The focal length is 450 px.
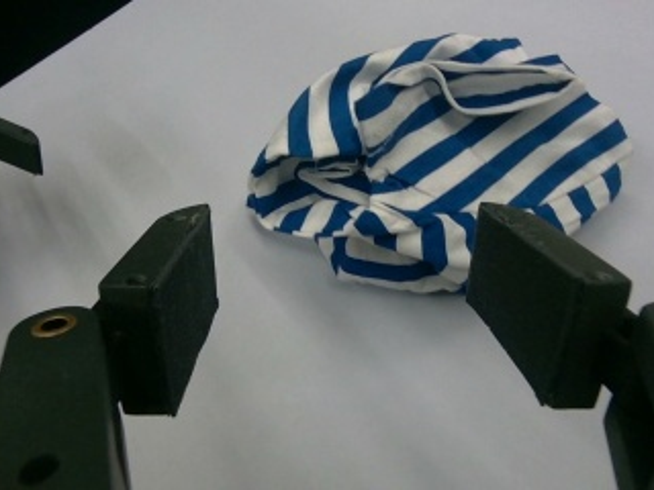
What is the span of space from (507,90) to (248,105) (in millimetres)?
179

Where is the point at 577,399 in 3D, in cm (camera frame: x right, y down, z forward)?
(4.5, 2.8, 8.1)

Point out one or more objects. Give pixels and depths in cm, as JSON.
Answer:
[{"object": "cloth", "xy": [436, 154], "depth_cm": 18.4}]

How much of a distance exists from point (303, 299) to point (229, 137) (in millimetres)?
135

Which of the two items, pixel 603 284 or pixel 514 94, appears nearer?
pixel 603 284

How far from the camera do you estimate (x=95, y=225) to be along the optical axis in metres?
0.284

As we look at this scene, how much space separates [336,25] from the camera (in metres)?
0.333

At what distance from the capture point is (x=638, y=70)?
24.7cm

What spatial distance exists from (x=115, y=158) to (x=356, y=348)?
22.8cm

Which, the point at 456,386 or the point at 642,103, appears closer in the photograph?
the point at 456,386

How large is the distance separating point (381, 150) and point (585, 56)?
16.7 centimetres

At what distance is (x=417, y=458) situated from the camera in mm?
174

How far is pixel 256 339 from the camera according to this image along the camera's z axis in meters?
0.216

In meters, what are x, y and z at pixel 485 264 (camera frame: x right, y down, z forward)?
(0.035, 0.004, 0.101)

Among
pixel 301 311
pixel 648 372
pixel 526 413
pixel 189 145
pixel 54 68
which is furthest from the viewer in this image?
pixel 54 68

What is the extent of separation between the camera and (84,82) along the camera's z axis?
1.234 ft

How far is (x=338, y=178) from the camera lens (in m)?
0.205

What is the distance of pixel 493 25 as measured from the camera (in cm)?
28.9
